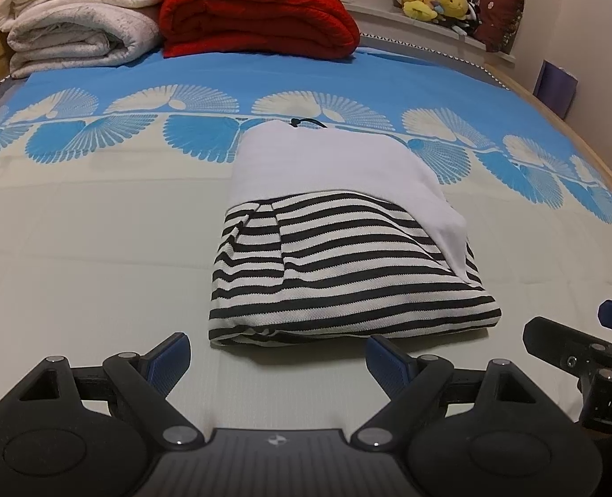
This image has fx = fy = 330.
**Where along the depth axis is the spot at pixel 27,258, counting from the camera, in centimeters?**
It's 28.0 centimeters away.

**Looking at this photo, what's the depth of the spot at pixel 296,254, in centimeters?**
Maybe 25.7 centimeters.

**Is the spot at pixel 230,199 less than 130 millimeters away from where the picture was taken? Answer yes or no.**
no

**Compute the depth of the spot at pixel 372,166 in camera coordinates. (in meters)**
The spot at pixel 372,166 sits about 0.339 meters away.

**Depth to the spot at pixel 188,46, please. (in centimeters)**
Maybe 76.0 centimeters.

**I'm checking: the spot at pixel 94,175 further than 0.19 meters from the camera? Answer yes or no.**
yes

